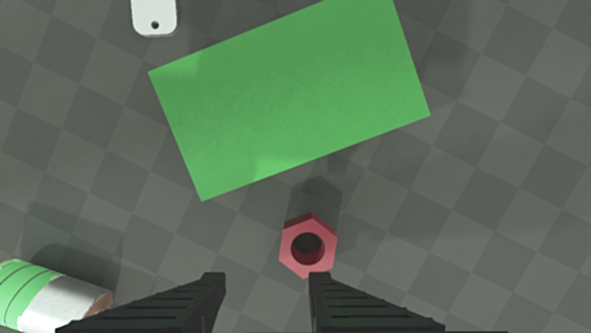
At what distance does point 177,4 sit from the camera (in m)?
0.133

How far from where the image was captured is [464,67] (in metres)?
0.134

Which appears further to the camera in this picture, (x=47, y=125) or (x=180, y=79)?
(x=47, y=125)

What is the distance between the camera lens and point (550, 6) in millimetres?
131

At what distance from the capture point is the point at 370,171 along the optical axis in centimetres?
14.0

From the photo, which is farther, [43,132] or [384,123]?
[43,132]

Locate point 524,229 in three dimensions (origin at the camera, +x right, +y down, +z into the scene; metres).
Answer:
(0.117, 0.032, 0.141)

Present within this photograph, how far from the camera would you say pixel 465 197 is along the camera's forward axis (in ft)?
0.459

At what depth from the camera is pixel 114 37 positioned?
136mm

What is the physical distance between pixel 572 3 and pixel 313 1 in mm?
122

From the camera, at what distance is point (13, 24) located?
13.6 cm

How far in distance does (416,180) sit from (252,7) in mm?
117

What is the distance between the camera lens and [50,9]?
0.135 metres

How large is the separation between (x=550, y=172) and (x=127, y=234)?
0.218 m

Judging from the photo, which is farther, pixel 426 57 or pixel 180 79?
pixel 426 57

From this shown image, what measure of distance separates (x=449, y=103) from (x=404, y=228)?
0.218ft

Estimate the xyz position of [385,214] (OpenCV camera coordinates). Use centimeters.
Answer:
(4.6, 2.4, 14.2)
